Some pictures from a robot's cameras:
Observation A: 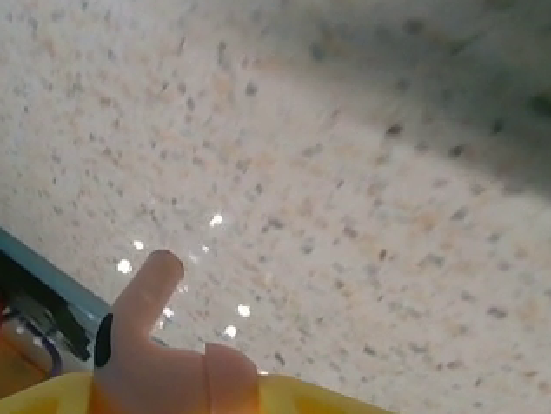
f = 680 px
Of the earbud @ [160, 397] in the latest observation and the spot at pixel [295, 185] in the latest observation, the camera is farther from the spot at pixel [295, 185] in the latest observation.
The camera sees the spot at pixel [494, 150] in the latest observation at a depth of 91 mm.
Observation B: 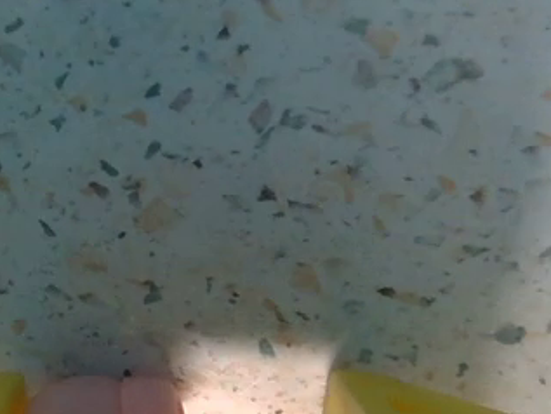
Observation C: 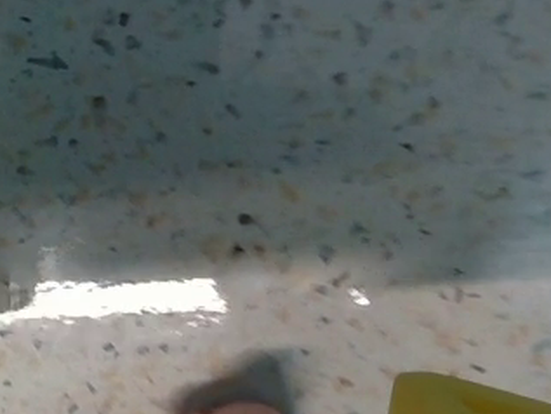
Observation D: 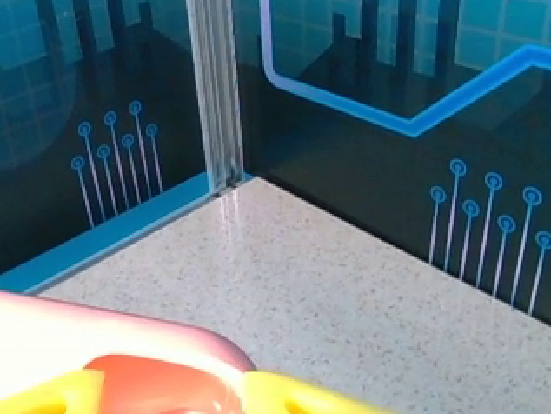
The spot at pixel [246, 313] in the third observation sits 112 mm from the camera.
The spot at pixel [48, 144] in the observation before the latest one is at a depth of 95 mm.
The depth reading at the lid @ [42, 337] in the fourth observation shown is 99 mm.
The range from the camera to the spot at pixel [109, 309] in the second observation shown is 88 mm.
